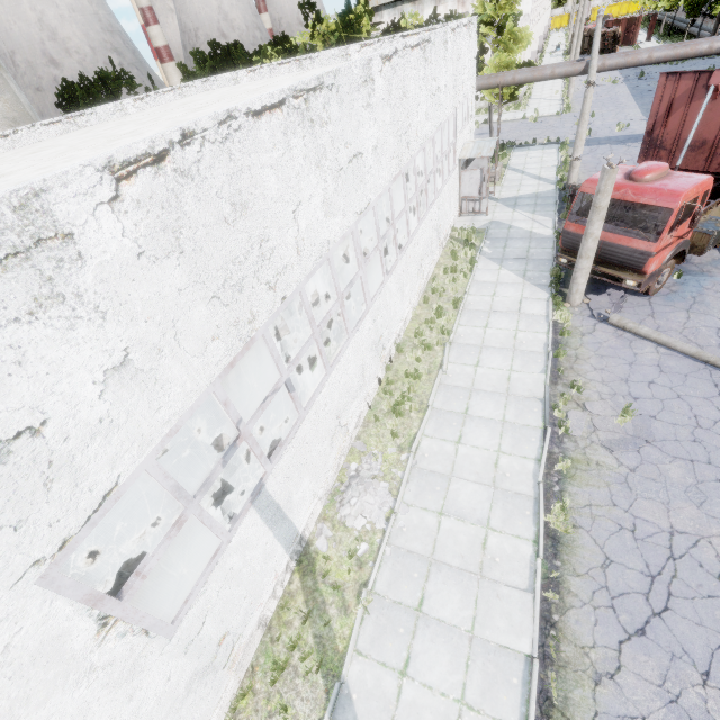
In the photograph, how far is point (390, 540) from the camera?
8086 mm

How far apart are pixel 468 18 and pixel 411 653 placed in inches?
906

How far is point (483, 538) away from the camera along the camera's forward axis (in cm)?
779

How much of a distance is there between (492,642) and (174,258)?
8.11 meters

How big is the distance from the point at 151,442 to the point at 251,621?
4.64 metres

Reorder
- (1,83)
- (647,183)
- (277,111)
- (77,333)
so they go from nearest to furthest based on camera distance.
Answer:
1. (77,333)
2. (277,111)
3. (647,183)
4. (1,83)

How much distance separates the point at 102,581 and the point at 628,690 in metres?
8.56

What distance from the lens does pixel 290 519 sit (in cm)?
760

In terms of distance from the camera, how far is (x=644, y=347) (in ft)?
35.7

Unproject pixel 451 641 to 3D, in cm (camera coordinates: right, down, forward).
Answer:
(168, 517, 661)

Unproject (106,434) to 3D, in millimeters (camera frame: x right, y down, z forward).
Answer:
(-2695, 795, 3824)

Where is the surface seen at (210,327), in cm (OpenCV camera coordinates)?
(-204, -44, 493)

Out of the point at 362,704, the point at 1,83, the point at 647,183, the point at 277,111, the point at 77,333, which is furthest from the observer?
the point at 1,83

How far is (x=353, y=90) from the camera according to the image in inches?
300

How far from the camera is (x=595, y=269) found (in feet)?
39.1

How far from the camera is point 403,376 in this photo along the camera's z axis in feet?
38.6

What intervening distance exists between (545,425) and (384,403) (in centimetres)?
433

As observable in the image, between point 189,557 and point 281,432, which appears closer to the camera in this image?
point 189,557

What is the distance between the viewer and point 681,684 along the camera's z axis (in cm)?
571

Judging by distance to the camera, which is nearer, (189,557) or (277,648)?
(277,648)

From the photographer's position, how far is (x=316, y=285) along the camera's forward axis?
55.5 ft

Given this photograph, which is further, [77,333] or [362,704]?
[362,704]

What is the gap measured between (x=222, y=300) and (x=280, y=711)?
23.4 feet
